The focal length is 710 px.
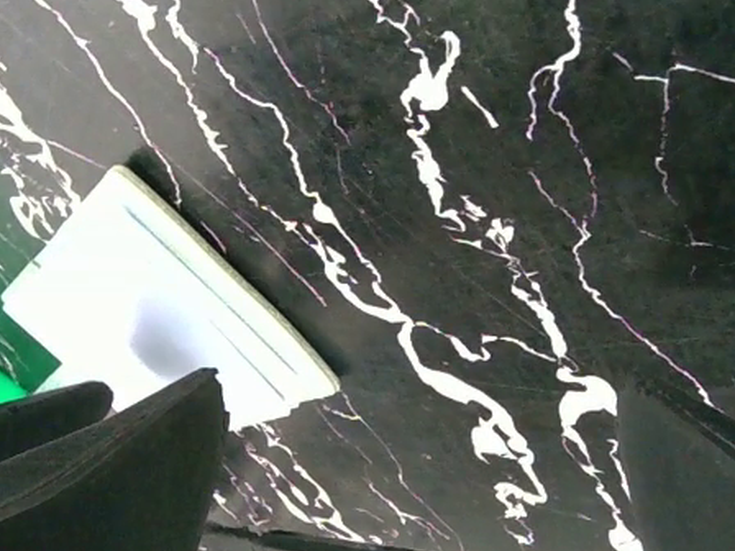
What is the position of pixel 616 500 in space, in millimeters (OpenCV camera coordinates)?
(81, 73, 224)

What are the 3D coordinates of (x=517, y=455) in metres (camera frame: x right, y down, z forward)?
(0.051, 0.060, 0.234)

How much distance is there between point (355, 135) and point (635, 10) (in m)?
0.074

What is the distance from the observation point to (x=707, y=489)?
97 millimetres

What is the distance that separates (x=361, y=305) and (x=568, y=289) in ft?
0.229

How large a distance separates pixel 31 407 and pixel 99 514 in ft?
0.634

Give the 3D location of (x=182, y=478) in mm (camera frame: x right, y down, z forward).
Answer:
(-32, 35, 126)

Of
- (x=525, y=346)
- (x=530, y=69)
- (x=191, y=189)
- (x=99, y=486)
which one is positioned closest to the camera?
(x=99, y=486)

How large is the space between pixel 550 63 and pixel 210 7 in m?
0.084

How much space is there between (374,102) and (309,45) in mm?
20

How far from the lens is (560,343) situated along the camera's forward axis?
0.189 m

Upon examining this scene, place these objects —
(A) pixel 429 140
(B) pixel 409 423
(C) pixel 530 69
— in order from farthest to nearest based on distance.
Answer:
(B) pixel 409 423
(A) pixel 429 140
(C) pixel 530 69

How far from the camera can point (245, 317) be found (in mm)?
248

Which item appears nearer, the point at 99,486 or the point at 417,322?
the point at 99,486

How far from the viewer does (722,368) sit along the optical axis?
167 mm

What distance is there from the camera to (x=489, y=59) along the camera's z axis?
146mm

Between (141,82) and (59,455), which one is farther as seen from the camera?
(141,82)

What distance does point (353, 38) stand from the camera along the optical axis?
0.523ft

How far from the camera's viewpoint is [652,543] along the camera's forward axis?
0.122 metres

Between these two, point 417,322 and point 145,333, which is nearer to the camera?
point 417,322

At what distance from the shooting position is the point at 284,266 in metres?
0.228

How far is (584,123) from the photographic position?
5.68 inches

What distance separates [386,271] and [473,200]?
0.043 m
